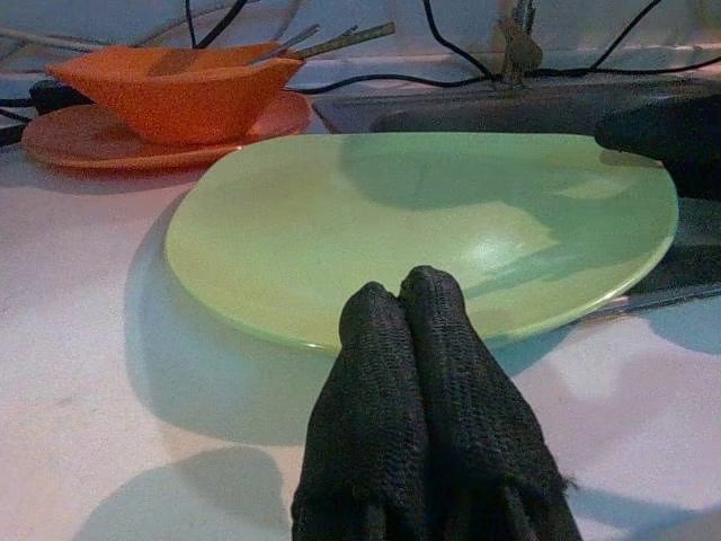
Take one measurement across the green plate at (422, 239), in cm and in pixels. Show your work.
Actual size: about 20.5 cm
Endpoints: (166, 247), (672, 233)
Apparent size = sqrt((672 - 166)^2 + (247 - 233)^2) = 506 px
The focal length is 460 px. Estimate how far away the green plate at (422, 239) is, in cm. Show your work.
Depth = focal length * actual size / apparent size = 460 * 20.5 / 506 = 18.6 cm
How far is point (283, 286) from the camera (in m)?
0.181
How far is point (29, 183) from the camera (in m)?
0.296
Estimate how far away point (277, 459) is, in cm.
13.1
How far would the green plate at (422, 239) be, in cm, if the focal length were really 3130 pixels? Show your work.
Depth = focal length * actual size / apparent size = 3130 * 20.5 / 506 = 126.8 cm
